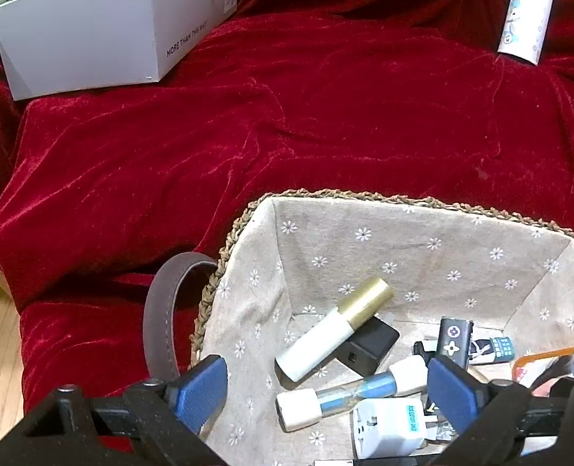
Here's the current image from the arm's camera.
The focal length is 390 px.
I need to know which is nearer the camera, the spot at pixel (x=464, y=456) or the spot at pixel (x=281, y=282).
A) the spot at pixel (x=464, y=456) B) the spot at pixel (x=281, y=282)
A) the spot at pixel (x=464, y=456)
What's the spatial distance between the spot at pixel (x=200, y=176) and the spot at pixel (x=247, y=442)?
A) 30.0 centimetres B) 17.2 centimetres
B) 17.2 centimetres
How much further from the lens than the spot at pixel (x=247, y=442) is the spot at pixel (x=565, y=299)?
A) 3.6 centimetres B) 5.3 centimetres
B) 5.3 centimetres
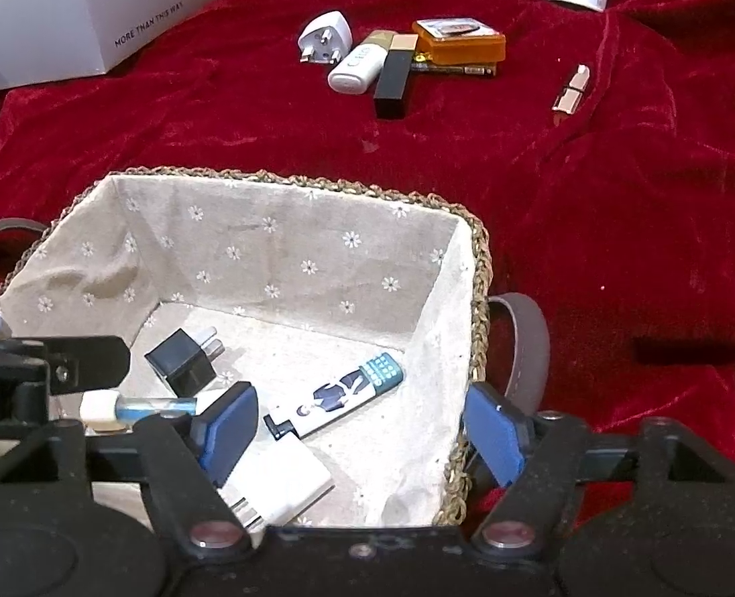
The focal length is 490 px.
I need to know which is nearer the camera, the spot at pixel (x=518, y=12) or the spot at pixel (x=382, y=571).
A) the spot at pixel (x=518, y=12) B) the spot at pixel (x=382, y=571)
B) the spot at pixel (x=382, y=571)
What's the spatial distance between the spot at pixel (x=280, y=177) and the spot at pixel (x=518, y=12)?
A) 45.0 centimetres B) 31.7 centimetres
B) 31.7 centimetres
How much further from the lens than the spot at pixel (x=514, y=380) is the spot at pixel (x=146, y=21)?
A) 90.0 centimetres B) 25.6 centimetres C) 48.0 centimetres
B) 25.6 centimetres
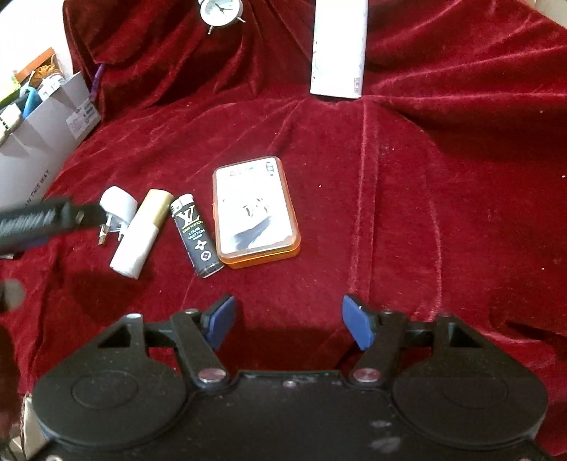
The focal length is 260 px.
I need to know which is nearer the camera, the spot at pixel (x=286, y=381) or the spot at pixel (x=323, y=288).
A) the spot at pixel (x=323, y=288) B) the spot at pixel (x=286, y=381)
B) the spot at pixel (x=286, y=381)
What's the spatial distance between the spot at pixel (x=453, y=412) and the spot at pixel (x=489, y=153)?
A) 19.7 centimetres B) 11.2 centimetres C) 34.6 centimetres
A) 19.7 centimetres
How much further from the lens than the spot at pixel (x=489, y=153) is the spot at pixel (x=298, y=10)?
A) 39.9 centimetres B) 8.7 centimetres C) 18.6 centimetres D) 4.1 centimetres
B) 8.7 centimetres
